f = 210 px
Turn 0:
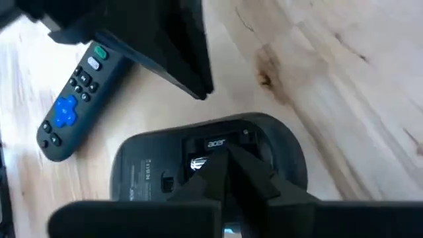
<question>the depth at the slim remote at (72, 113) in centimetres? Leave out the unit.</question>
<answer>16.6</answer>
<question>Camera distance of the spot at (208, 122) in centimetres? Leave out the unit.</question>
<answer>11.9</answer>
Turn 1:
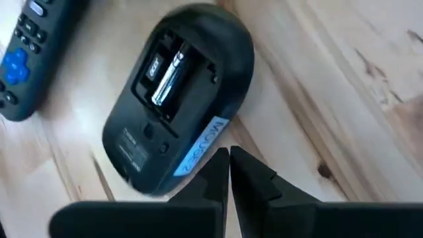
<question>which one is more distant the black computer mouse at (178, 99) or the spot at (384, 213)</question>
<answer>black computer mouse at (178, 99)</answer>
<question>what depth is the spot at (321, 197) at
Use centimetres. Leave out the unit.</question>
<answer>11.2</answer>
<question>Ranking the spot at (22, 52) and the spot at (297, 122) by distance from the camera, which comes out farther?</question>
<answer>spot at (22, 52)</answer>
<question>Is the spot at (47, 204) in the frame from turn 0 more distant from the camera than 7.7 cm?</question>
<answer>Yes.</answer>
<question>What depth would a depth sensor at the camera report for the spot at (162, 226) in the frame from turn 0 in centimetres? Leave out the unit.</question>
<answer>3.4</answer>
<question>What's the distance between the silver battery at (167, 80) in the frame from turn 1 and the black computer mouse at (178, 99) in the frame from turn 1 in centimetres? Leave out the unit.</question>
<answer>1.1</answer>
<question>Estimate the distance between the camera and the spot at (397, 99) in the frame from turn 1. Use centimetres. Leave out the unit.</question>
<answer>9.9</answer>
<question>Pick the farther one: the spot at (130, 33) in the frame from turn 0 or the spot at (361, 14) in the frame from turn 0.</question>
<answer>spot at (361, 14) in the frame from turn 0</answer>
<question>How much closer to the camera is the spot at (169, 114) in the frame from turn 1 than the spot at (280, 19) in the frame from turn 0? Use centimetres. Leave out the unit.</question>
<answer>2.6</answer>
